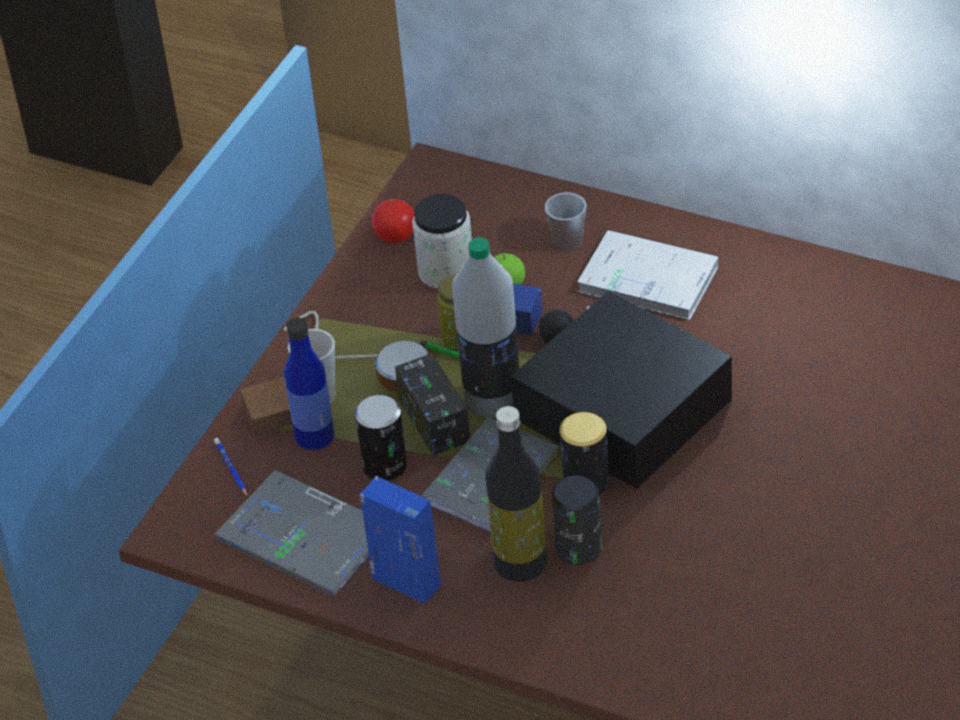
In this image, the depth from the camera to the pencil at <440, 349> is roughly 13.2 ft.
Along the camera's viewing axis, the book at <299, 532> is 12.4 ft out.
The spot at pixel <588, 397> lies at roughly 12.5 ft from the camera.
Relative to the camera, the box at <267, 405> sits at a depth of 12.9 ft.
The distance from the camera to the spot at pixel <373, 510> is 11.8 ft.
